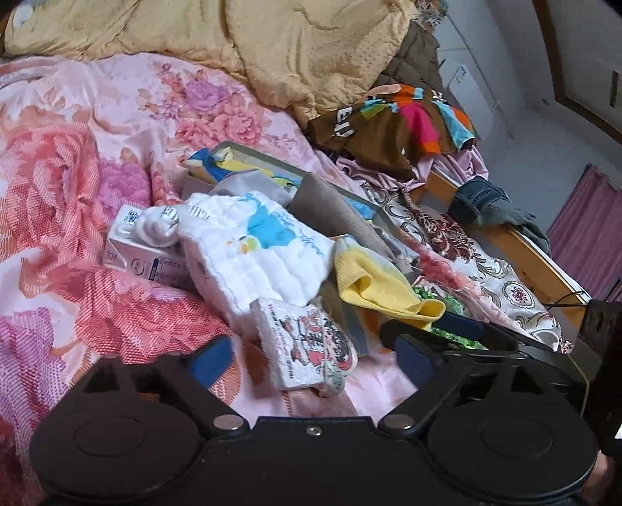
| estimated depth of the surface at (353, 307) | 22.9cm |
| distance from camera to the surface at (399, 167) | 68.6cm |
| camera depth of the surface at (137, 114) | 40.5cm |
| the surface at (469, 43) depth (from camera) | 137.5cm |
